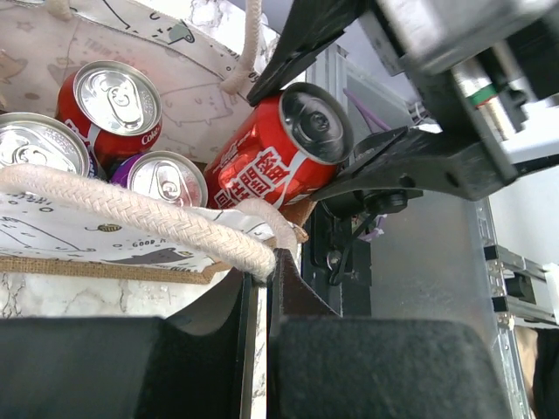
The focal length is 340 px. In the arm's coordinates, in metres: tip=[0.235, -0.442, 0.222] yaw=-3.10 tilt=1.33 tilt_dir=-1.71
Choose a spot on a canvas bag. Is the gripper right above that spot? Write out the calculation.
Canvas bag: pixel (51, 233)
Where the gripper would land: (140, 309)
Gap right in the image ≈ -0.079 m
Gap up in the image ≈ 0.023 m
Image right, in the arm's axes = (cos(yaw), sin(yaw)) = (cos(-3.10), sin(-3.10)) = (-0.999, -0.042)
Image up, in the arm's axes = (-sin(yaw), cos(yaw)) = (0.042, -0.999)
Move = gap right × image right + gap up × image up = -0.079 × (-0.999, -0.042) + 0.023 × (0.042, -0.999) = (0.080, -0.020) m
New position = tip + move = (0.235, -0.442) + (0.080, -0.020) = (0.315, -0.462) m
Distance to move = √(0.080² + (-0.020)²) = 0.082 m
Lined up (within 0.02 m)? 0.082 ≥ 0.02, so no
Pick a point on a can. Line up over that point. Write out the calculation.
Can: pixel (286, 152)
Where the gripper would land: (140, 309)
Gap right in the image ≈ 0.018 m
Gap up in the image ≈ 0.064 m
Image right, in the arm's axes = (cos(yaw), sin(yaw)) = (cos(-3.10), sin(-3.10)) = (-0.999, -0.042)
Image up, in the arm's axes = (-sin(yaw), cos(yaw)) = (0.042, -0.999)
Move = gap right × image right + gap up × image up = 0.018 × (-0.999, -0.042) + 0.064 × (0.042, -0.999) = (-0.015, -0.065) m
New position = tip + move = (0.235, -0.442) + (-0.015, -0.065) = (0.220, -0.507) m
Distance to move = √((-0.015)² + (-0.065)²) = 0.067 m
Lined up before moving (within 0.02 m)? 0.067 ≥ 0.02, so no
